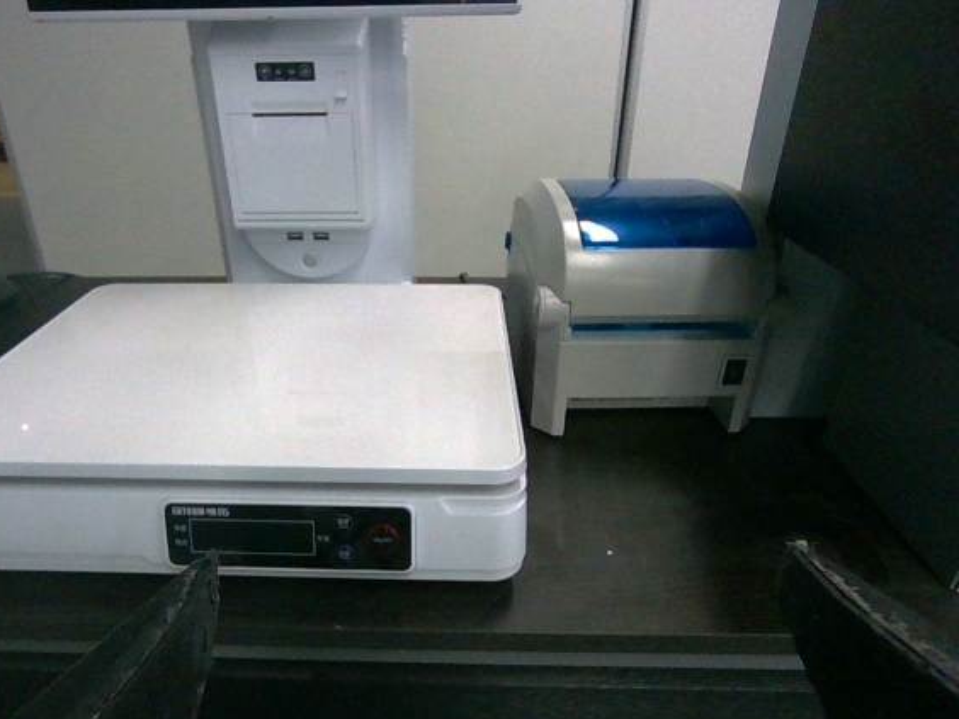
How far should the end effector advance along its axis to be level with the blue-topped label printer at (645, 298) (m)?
0.392 m
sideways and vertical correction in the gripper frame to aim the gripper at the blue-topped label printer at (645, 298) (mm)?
141 mm to the right, 97 mm down
